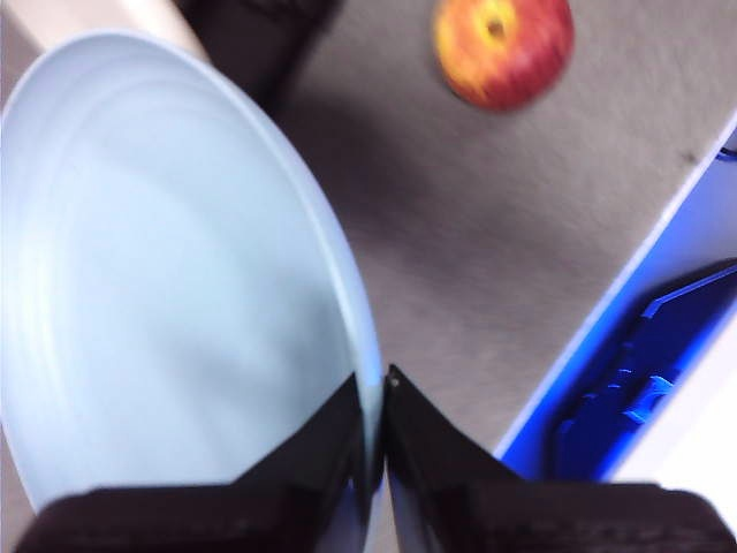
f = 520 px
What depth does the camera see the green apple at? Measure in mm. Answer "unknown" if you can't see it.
unknown
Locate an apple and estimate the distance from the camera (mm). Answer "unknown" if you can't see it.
<503, 50>, 284 millimetres
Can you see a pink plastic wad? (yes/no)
No.
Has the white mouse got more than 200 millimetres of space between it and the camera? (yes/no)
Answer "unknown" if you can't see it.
unknown
